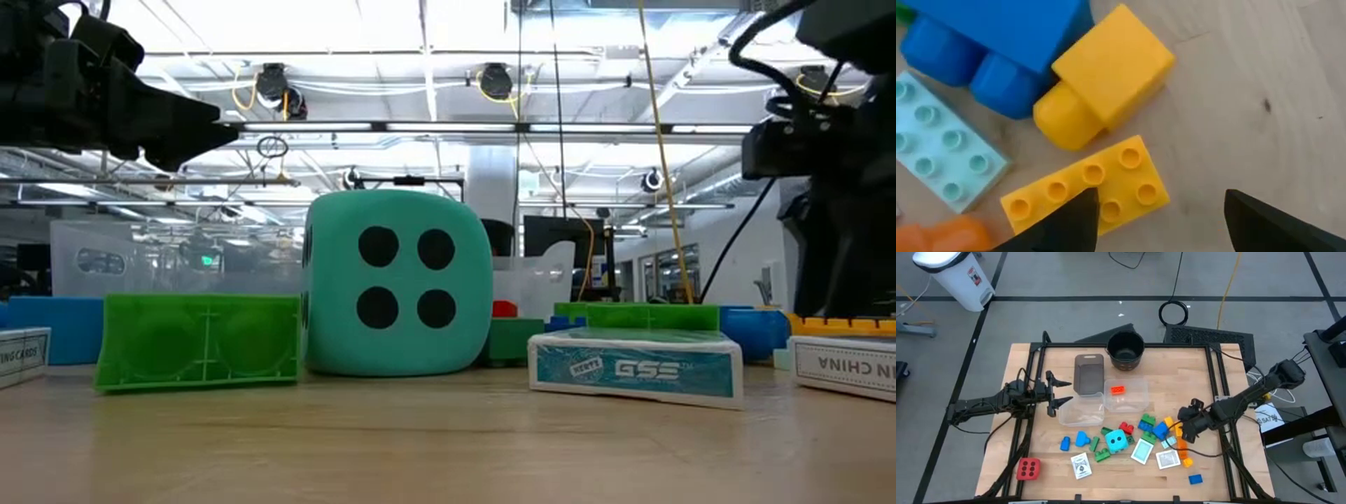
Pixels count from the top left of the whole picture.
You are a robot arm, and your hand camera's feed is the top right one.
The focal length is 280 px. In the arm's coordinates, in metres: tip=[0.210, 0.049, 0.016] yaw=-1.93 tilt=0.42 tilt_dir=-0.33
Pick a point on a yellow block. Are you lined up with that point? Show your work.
Yellow block: at (1103, 81)
Where the gripper would land: (1164, 200)
Gap right in the picture ≈ -0.023 m
Gap up in the picture ≈ 0.045 m
Picture right, in the arm's axes = (cos(yaw), sin(yaw)) = (cos(-1.93), sin(-1.93)) = (-0.352, -0.936)
Picture up, in the arm's axes = (-sin(yaw), cos(yaw)) = (0.936, -0.352)
Move = gap right * picture right + gap up * picture up = -0.023 * (-0.352, -0.936) + 0.045 * (0.936, -0.352) = (0.050, 0.006) m
Goal = tip + move = (0.210, 0.049) + (0.050, 0.006) = (0.260, 0.055) m
Distance to move = sqrt(0.050^2 + 0.006^2) = 0.050 m
Lined up (within 0.02 m)? 0.050 >= 0.02, so no
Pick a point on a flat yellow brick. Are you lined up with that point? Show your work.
Flat yellow brick: at (1111, 184)
Where the gripper would land: (1164, 200)
Gap right in the picture ≈ -0.022 m
Gap up in the picture ≈ 0.007 m
Picture right, in the arm's axes = (cos(yaw), sin(yaw)) = (cos(-1.93), sin(-1.93)) = (-0.352, -0.936)
Picture up, in the arm's axes = (-sin(yaw), cos(yaw)) = (0.936, -0.352)
Move = gap right * picture right + gap up * picture up = -0.022 * (-0.352, -0.936) + 0.007 * (0.936, -0.352) = (0.014, 0.018) m
Goal = tip + move = (0.210, 0.049) + (0.014, 0.018) = (0.224, 0.067) m
Distance to move = sqrt(0.014^2 + 0.018^2) = 0.023 m
Lined up (within 0.02 m)? 0.023 >= 0.02, so no
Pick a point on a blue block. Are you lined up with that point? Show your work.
Blue block: at (993, 42)
Where the gripper would land: (1164, 200)
Gap right in the picture ≈ -0.064 m
Gap up in the picture ≈ 0.058 m
Picture right, in the arm's axes = (cos(yaw), sin(yaw)) = (cos(-1.93), sin(-1.93)) = (-0.352, -0.936)
Picture up, in the arm's axes = (-sin(yaw), cos(yaw)) = (0.936, -0.352)
Move = gap right * picture right + gap up * picture up = -0.064 * (-0.352, -0.936) + 0.058 * (0.936, -0.352) = (0.077, 0.039) m
Goal = tip + move = (0.210, 0.049) + (0.077, 0.039) = (0.287, 0.088) m
Distance to move = sqrt(0.077^2 + 0.039^2) = 0.086 m
Lined up (within 0.02 m)? 0.086 >= 0.02, so no
